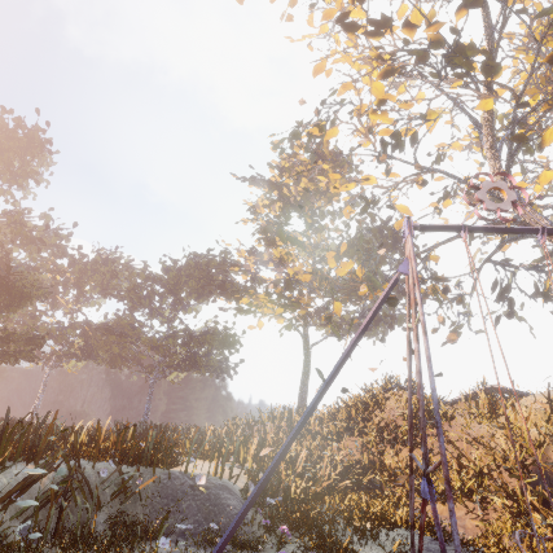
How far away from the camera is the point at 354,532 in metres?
9.93

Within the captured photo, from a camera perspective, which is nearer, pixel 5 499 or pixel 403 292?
pixel 5 499

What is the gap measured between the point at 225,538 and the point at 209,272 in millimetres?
36127

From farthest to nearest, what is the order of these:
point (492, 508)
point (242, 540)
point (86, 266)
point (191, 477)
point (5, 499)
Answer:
1. point (86, 266)
2. point (492, 508)
3. point (191, 477)
4. point (242, 540)
5. point (5, 499)

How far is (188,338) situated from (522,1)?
35521 millimetres

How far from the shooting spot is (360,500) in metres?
14.4

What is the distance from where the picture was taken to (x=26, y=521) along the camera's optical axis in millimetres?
8227

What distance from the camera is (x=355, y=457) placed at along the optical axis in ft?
64.8

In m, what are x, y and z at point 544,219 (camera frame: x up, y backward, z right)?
(2.83, -19.80, 12.59)

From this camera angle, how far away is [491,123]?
70.3 feet

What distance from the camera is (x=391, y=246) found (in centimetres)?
4274

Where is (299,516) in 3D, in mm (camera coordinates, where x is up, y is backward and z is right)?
(-5711, -10943, 536)

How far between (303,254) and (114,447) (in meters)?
44.0

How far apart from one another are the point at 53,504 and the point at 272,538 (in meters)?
4.52

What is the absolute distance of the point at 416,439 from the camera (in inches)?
773

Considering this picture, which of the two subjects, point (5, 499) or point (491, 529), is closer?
point (5, 499)

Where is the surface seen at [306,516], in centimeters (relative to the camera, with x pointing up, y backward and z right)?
(-573, -1098, 70)

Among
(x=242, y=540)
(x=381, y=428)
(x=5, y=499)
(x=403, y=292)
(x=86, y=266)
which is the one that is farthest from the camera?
(x=86, y=266)

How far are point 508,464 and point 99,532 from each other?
12860 mm

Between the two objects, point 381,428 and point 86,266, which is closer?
point 381,428

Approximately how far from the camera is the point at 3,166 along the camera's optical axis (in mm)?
40731

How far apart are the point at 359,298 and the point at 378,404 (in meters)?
20.7

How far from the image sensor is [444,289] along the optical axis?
2621 centimetres
